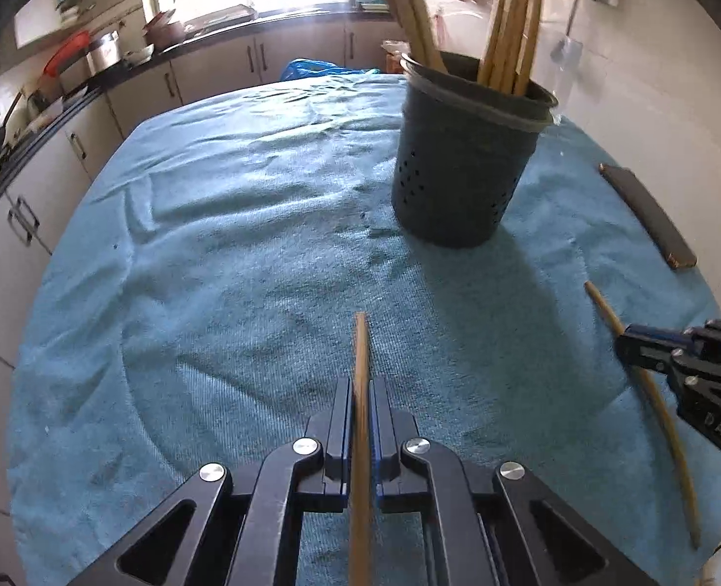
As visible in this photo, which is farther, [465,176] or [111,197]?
[111,197]

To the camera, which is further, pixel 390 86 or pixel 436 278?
pixel 390 86

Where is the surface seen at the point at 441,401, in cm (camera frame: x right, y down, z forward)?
(3.7, 4.8, 12.7)

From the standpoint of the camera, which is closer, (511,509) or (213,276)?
(511,509)

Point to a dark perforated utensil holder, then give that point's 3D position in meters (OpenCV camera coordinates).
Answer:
(462, 167), at (0.049, -0.062, 0.133)

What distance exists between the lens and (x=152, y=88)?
2.802ft

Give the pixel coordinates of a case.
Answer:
(651, 216)

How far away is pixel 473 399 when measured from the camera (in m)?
0.127

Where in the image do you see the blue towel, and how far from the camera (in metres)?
(246, 256), 0.172 metres

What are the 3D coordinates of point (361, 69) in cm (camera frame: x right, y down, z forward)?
(0.2, -98.9, 106.8)

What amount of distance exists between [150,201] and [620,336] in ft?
1.227

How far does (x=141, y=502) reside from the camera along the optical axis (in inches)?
3.52

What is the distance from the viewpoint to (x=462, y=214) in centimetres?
15.7

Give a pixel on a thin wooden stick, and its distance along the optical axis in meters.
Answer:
[361, 344], 0.134 meters

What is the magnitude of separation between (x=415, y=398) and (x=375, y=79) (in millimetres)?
441

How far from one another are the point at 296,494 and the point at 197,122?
41.4cm

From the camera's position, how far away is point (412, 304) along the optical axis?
15.6 cm

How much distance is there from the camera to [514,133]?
0.110 m

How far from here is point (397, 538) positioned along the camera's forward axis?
0.303 ft

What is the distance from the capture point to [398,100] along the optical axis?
0.320 metres

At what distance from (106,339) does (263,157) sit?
0.629 ft
